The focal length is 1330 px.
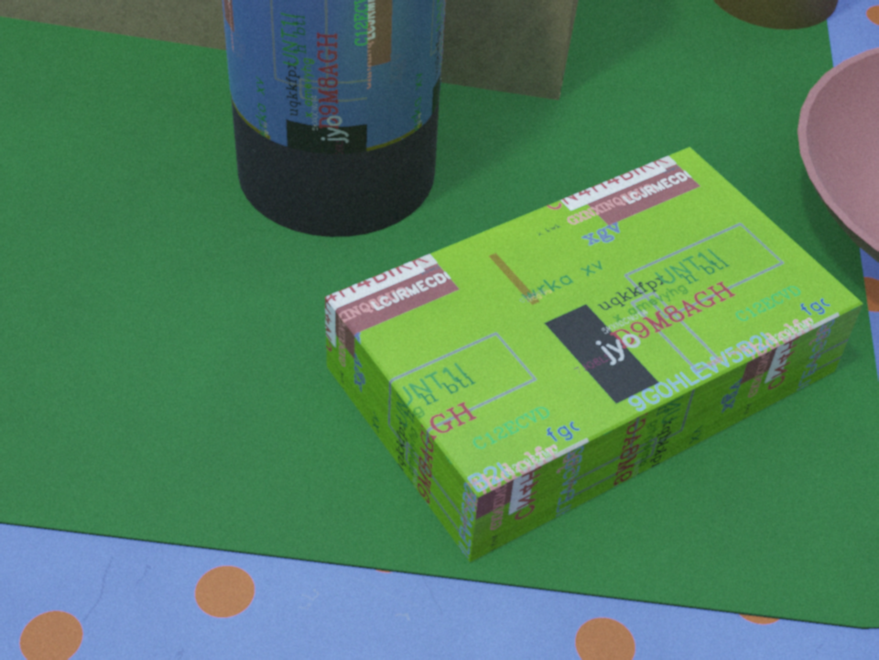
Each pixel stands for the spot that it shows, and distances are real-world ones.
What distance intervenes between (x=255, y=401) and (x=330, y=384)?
0.025 meters

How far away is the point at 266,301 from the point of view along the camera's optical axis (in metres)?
0.466

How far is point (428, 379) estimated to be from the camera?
39.9 cm

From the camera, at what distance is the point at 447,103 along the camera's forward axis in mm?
544

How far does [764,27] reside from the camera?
0.590 meters

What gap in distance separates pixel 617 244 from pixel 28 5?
0.929ft

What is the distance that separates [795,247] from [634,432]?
0.095m

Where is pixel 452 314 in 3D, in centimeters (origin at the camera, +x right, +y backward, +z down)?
(0.4, -41.7, -0.5)

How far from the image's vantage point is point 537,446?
385mm

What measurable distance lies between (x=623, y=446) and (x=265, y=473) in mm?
112

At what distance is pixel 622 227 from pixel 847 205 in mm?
105

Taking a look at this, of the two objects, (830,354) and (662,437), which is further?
(830,354)

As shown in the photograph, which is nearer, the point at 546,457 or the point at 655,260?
the point at 546,457

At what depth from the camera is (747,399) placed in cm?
43.0

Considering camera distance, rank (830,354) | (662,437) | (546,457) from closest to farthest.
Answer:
(546,457), (662,437), (830,354)

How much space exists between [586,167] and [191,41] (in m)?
0.176

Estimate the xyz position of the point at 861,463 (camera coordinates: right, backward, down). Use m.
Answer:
(0.137, -0.431, 0.043)

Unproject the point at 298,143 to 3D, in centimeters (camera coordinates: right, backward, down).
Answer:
(-4.9, -45.8, -6.4)

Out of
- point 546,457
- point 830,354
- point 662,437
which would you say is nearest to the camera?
point 546,457

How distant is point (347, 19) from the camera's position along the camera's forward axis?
0.419m

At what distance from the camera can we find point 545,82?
54.3cm

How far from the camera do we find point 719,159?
20.81 inches
